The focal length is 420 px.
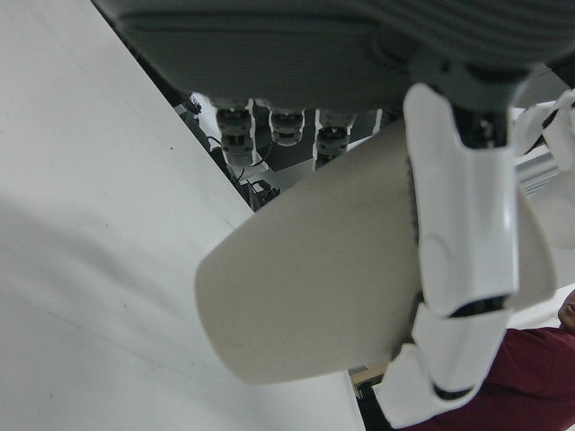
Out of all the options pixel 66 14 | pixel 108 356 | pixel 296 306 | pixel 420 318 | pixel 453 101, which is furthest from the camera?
pixel 66 14

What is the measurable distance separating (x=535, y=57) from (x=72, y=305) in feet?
0.927

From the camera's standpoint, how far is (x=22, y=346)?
22.1cm

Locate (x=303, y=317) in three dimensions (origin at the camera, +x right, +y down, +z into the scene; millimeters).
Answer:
(4, 29, 116)

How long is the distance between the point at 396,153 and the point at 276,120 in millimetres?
99

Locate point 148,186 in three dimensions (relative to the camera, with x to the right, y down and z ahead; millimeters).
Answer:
(-147, -29, 434)

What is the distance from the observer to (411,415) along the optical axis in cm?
10.5

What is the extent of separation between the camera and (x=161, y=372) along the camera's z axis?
1.074 feet

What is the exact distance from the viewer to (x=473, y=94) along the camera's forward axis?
68 mm

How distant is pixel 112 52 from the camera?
482 mm

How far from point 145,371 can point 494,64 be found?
1.033ft

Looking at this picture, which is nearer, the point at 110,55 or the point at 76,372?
the point at 76,372

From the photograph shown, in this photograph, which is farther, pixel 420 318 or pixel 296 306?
pixel 296 306

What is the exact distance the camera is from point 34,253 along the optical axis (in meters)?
0.254

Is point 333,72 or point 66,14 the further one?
point 66,14

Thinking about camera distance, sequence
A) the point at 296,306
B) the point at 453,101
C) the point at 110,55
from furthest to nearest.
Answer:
1. the point at 110,55
2. the point at 296,306
3. the point at 453,101

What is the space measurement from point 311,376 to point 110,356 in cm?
20.9

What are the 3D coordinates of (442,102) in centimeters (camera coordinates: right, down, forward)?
(2.7, -1.9, 7.3)

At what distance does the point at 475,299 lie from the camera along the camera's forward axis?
7.8 cm

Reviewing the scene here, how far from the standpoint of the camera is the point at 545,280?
10.0 centimetres

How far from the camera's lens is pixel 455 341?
0.275 ft

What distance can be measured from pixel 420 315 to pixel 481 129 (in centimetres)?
4.3

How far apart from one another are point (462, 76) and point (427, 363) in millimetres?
63
